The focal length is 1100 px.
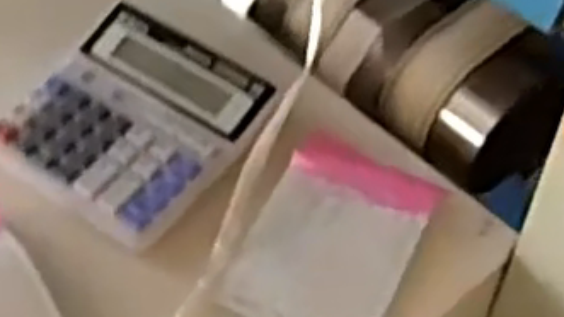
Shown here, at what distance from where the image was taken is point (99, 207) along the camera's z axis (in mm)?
738

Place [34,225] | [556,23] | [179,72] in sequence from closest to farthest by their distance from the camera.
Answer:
[556,23]
[34,225]
[179,72]

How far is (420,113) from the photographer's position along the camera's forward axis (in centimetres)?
82.6

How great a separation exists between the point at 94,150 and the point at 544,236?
31.2 centimetres

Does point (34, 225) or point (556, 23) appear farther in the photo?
point (34, 225)

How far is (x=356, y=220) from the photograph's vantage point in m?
0.74

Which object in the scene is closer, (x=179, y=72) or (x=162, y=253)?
(x=162, y=253)

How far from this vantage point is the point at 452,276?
72.6 centimetres

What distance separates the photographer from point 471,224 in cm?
75.9

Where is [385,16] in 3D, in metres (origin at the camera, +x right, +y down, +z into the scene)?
(0.080, -0.109, 0.851)

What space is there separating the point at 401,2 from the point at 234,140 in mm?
183

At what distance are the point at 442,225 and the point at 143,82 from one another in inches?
9.50

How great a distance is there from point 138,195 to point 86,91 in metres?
0.10

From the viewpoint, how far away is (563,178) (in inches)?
26.44

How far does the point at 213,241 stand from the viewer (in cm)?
72.9

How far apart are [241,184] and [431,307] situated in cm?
15.2

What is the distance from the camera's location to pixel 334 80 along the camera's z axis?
0.83 meters

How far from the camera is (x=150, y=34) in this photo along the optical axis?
0.83 metres

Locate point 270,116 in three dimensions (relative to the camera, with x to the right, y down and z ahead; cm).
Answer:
(-0.8, -2.9, 77.3)

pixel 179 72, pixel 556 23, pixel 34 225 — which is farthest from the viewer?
pixel 179 72

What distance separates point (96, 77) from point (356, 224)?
227 millimetres

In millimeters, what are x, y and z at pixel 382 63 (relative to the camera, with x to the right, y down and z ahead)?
(77, -73, 851)
